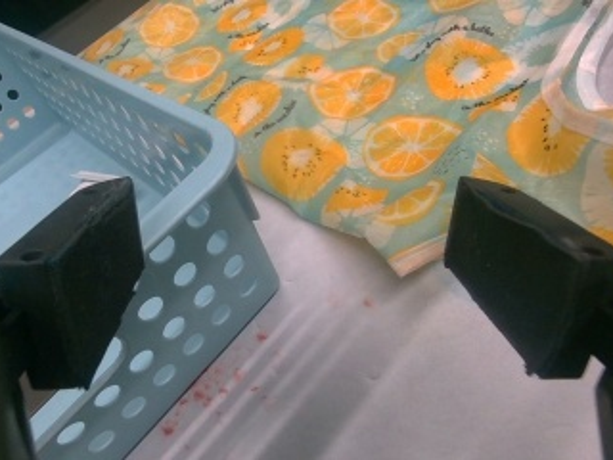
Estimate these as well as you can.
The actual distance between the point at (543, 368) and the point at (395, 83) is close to twenty centimetres.
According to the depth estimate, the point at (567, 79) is twenty-one centimetres from the camera.
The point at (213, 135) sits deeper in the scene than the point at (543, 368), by four centimetres.
